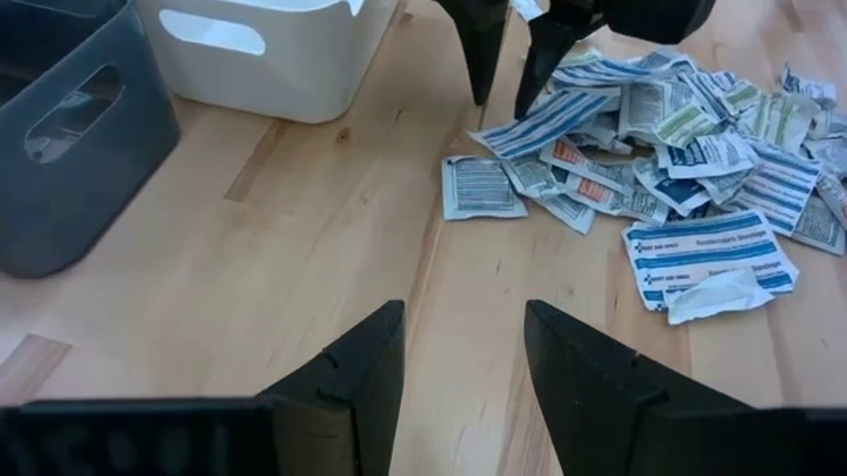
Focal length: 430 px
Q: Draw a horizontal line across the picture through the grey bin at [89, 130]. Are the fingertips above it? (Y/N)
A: N.
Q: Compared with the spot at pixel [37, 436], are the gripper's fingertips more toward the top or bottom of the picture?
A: The gripper's fingertips are closer to the top edge than the spot at pixel [37, 436].
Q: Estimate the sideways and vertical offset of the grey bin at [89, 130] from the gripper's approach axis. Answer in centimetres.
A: You'd move 15.7 centimetres left and 3.9 centimetres up.
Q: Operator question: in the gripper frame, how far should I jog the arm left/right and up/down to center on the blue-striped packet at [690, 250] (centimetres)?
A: It's 13.3 centimetres right and 2.7 centimetres down.
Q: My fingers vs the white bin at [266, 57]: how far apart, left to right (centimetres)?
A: Probably 9.6 centimetres left.
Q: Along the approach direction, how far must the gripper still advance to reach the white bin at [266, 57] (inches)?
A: Around 5.9 inches forward.
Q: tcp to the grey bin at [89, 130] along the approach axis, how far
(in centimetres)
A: 9.3 centimetres more.
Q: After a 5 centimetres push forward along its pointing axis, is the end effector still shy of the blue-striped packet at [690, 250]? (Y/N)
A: Y.
